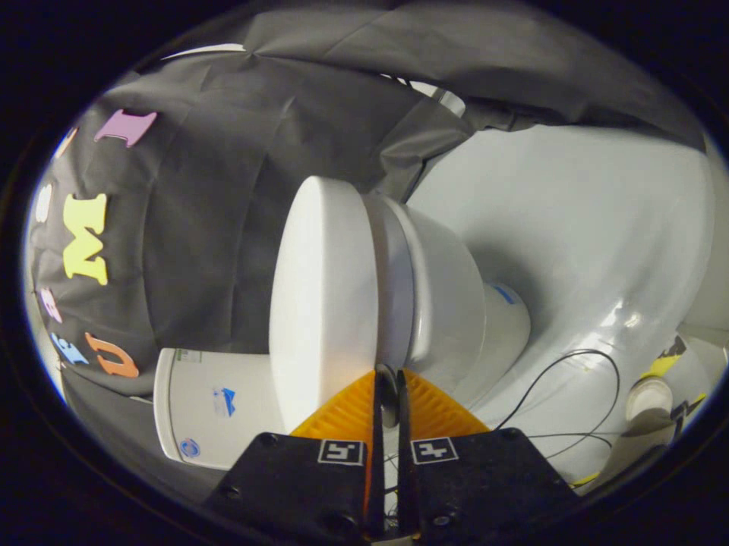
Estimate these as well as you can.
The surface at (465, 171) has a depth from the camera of 24.1 inches.
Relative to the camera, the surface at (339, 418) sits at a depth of 3.6 inches.
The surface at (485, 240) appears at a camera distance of 20.4 inches.
